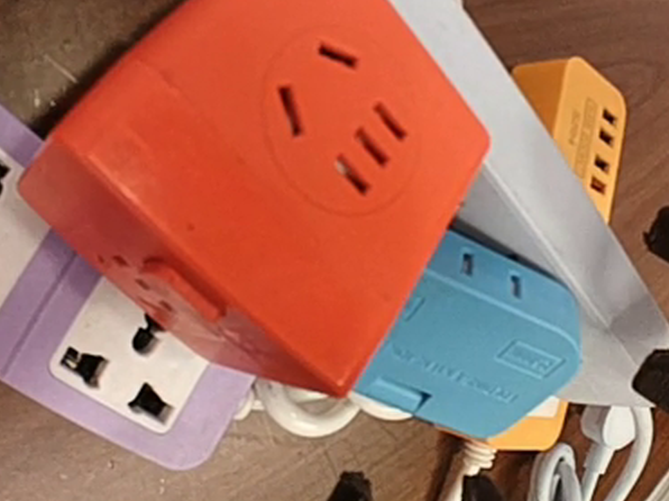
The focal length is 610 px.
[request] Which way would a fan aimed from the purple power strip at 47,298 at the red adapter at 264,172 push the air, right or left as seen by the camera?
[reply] Right
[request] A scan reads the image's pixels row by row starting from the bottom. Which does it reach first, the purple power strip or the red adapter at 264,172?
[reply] The purple power strip
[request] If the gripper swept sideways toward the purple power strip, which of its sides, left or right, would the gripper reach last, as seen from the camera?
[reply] Left
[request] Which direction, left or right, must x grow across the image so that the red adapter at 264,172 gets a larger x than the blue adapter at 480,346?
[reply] Left
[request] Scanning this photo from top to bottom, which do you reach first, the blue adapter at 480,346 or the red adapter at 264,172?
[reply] The red adapter
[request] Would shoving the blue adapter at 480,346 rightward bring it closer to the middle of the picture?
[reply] No
